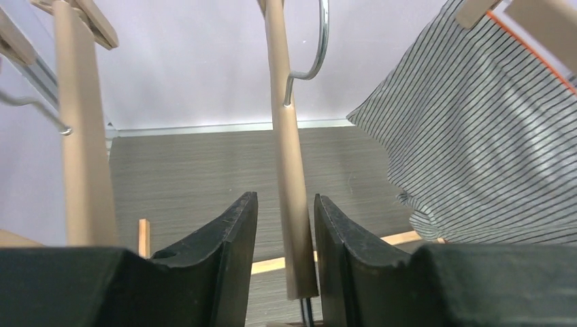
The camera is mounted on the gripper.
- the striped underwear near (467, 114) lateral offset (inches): 8 to the right
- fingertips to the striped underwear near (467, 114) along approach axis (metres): 0.16
